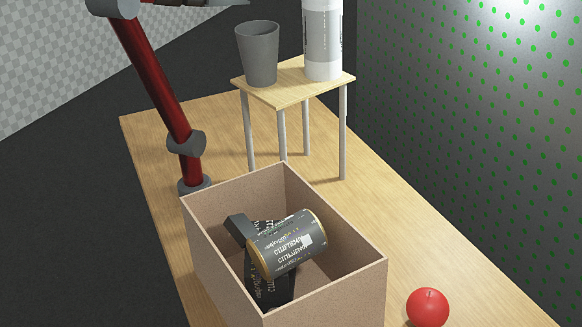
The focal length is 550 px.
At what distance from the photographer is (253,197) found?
99.0 centimetres

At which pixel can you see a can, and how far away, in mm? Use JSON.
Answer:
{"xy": [287, 244], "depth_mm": 821}

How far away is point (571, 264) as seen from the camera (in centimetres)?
111.5

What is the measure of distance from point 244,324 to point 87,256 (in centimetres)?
176.4

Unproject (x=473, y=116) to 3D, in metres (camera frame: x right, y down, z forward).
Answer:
(0.426, -0.110, 1.282)

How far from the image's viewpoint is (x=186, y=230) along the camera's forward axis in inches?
37.21

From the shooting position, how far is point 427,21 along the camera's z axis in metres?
1.35

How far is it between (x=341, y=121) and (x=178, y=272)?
44.2cm

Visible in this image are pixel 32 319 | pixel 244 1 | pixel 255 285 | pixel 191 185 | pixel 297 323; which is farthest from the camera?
pixel 32 319

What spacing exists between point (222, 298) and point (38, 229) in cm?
195.9

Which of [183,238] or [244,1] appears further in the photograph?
[244,1]

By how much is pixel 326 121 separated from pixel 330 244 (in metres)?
0.58

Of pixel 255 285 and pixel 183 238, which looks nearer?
pixel 255 285

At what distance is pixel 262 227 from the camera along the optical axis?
93.3cm

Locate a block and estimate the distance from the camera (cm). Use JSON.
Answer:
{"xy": [240, 228], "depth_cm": 88.4}

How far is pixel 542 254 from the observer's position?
1.19 metres

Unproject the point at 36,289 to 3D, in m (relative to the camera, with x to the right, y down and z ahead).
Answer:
(-1.022, 0.507, 2.204)

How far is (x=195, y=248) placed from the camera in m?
0.93

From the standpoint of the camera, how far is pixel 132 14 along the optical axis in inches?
33.72

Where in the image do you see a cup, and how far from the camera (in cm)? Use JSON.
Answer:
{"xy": [258, 51], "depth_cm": 101.5}
